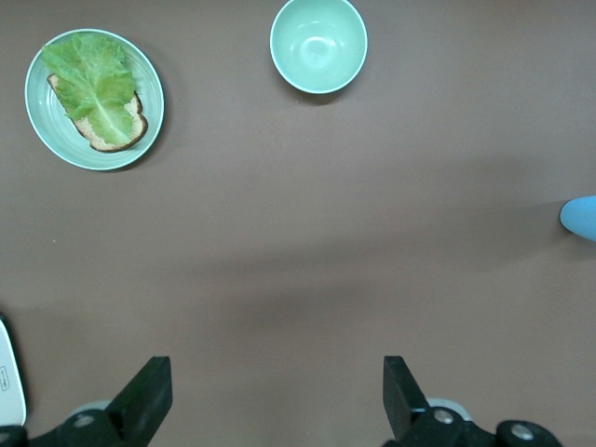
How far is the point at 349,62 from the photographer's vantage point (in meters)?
0.527

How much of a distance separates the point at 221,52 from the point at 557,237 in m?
0.623

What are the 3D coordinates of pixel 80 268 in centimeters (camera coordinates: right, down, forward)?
(-36.2, 6.8, 58.9)

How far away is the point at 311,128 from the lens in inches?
22.23

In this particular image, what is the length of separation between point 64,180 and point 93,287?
0.179 m

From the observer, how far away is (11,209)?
22.50 inches

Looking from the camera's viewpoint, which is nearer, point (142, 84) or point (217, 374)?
point (142, 84)

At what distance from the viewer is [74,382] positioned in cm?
61.8

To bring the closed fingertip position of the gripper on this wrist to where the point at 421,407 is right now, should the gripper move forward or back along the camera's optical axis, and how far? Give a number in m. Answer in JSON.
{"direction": "back", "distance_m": 0.051}

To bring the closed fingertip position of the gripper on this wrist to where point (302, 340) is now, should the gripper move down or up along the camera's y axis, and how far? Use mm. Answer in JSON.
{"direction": "down", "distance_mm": 131}

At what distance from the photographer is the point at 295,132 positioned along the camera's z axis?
1.854 ft

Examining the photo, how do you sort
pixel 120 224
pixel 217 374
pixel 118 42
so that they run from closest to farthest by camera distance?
pixel 118 42, pixel 120 224, pixel 217 374

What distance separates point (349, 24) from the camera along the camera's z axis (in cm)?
51.0

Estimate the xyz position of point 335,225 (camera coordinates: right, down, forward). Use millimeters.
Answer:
(57, -3, 589)

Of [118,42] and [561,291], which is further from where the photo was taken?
[561,291]

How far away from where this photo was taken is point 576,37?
55.4 centimetres

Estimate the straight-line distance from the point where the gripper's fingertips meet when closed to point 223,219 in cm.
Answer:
44.0

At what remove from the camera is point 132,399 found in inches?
4.61

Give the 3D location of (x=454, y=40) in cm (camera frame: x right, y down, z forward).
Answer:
(23.7, -28.8, 55.0)

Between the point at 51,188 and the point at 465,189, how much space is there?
0.663 meters

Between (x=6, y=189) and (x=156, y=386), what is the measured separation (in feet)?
1.996

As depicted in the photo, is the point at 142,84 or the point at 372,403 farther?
the point at 372,403

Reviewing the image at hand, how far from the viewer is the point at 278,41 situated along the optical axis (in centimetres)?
51.3

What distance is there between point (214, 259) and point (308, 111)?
281 millimetres

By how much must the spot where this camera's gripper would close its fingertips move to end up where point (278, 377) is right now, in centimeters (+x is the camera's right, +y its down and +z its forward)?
(-2.8, 19.9, 46.2)

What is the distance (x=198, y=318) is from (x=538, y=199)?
59.9cm

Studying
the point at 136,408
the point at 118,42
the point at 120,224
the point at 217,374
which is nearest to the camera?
the point at 136,408
